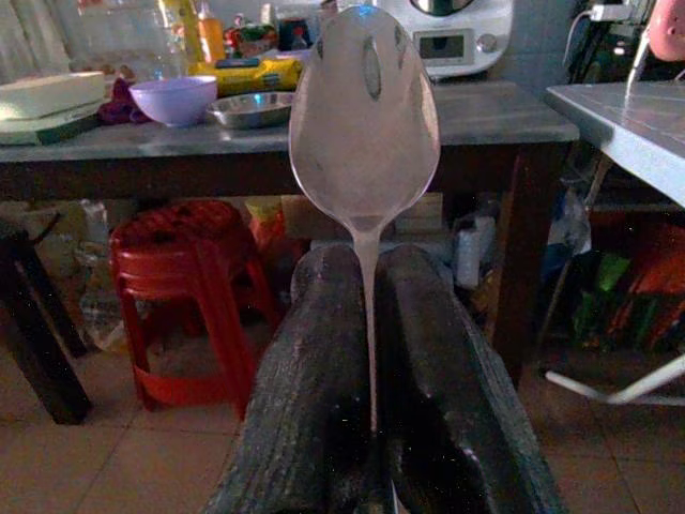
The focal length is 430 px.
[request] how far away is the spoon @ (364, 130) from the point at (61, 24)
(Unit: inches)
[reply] 57.0 inches
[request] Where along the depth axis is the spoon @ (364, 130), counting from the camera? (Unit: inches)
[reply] 4.5 inches
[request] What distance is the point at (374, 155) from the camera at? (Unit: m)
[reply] 0.113 meters
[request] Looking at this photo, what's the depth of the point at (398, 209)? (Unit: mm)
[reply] 114 millimeters
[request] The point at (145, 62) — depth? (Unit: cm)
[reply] 116.0 centimeters
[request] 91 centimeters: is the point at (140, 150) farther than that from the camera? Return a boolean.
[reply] false
